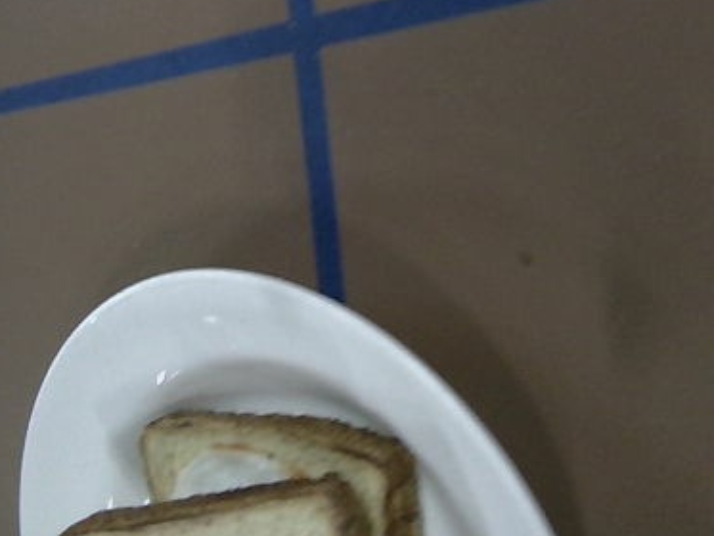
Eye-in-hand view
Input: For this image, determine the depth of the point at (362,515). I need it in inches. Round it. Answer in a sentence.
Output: It's 10 in away.
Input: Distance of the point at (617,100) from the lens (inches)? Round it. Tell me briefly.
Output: 9 in or so.
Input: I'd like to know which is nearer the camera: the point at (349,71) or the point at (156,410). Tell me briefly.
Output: The point at (349,71).
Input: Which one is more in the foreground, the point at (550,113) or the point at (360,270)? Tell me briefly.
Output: The point at (550,113), by the look of it.
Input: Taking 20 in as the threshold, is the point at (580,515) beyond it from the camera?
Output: No
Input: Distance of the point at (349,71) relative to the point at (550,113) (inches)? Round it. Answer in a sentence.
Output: I get 3 in.
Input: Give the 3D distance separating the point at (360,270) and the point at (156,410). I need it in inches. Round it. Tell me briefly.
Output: roughly 4 in
